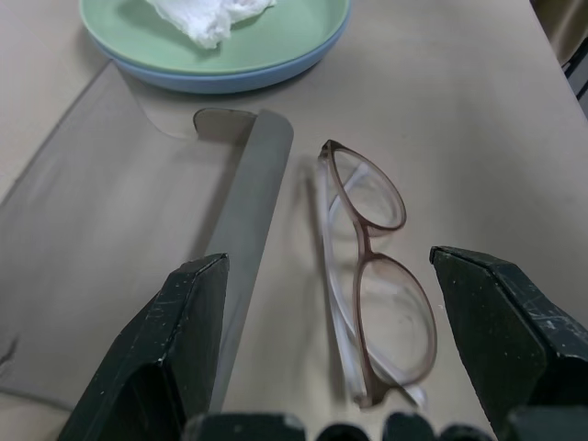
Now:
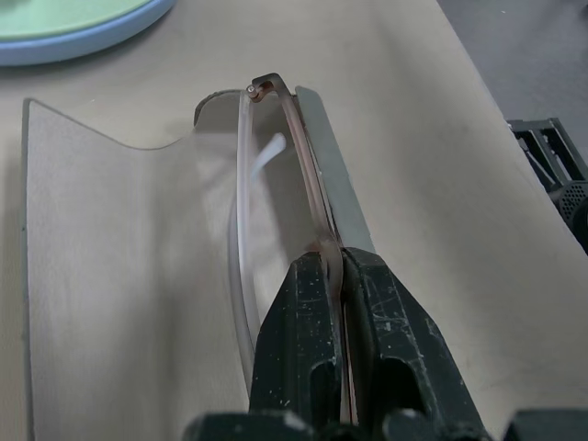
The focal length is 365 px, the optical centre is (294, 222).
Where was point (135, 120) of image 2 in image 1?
hidden
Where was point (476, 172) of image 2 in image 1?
[583, 226]
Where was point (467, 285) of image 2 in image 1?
hidden
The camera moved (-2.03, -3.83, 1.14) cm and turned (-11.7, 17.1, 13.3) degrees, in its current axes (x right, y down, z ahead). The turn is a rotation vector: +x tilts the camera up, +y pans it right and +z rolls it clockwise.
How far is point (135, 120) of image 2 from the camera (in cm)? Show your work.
Match in image 1: hidden, so can't triangulate
Depth by eye ≈ 16.7 cm
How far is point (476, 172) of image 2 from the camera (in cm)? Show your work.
Match in image 1: (583, 226)
Lens distortion: too large to triangulate
Depth by eye ≈ 20.1 cm
